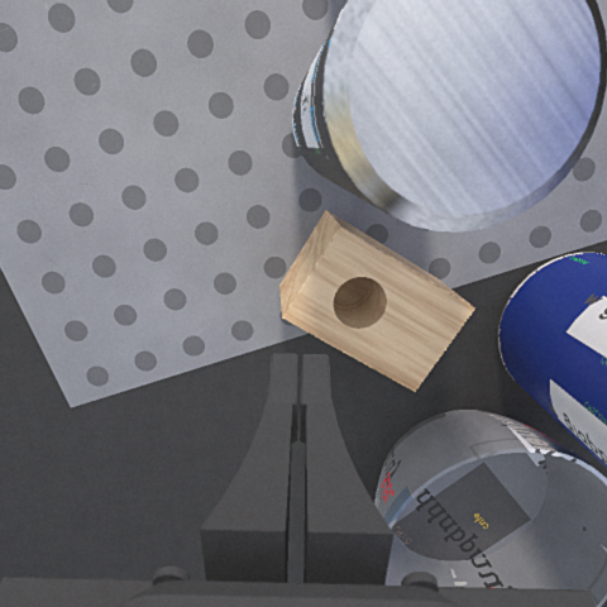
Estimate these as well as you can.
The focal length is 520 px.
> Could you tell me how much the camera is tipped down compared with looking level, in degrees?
73
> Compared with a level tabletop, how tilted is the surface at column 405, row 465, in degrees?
79
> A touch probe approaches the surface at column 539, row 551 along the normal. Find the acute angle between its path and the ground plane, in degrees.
16
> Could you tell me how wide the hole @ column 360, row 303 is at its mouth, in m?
0.020
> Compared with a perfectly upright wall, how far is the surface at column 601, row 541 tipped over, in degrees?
8
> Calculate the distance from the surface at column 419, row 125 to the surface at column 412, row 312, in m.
0.111
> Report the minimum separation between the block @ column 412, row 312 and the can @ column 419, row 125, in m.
0.012
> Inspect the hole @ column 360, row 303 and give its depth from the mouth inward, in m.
0.032
